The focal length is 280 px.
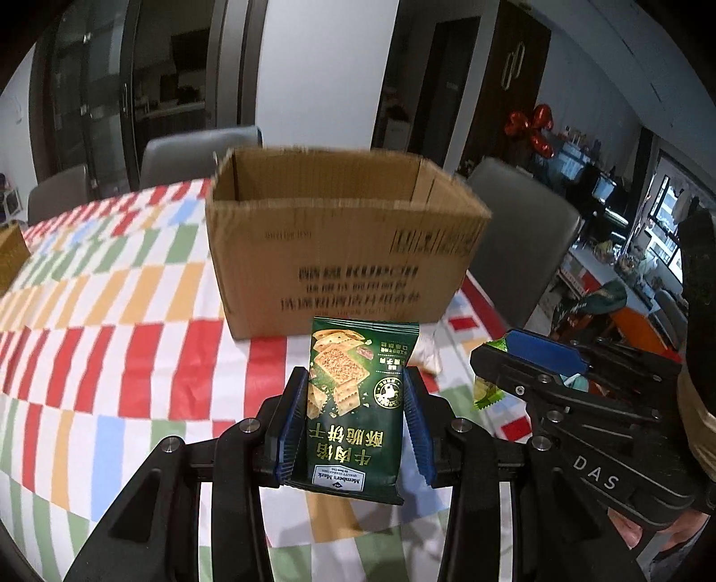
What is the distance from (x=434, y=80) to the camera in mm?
2339

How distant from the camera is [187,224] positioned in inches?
15.58

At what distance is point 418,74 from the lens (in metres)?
2.47

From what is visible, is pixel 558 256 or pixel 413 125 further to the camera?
pixel 413 125

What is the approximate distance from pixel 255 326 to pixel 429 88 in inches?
140.33

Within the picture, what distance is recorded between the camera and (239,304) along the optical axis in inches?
8.64

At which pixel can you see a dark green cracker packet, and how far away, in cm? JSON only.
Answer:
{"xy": [353, 402], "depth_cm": 11.0}

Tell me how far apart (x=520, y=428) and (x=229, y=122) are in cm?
161.6

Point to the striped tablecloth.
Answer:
(111, 314)

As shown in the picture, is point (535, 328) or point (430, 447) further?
point (535, 328)

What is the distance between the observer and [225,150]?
0.60 m

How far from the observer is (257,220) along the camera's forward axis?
6.58 inches

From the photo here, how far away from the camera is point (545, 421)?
7.5 cm

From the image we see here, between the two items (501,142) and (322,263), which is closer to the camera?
(322,263)

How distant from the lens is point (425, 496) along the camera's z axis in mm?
179

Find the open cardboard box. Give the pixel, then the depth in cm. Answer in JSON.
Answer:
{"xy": [345, 250], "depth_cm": 20.3}

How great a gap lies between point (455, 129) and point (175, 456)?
2.87 m

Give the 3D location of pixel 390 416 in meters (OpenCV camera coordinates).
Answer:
(0.015, 0.047, 0.109)

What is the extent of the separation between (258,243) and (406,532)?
0.24m

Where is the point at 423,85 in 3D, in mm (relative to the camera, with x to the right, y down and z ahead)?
(832, -2649, 2470)
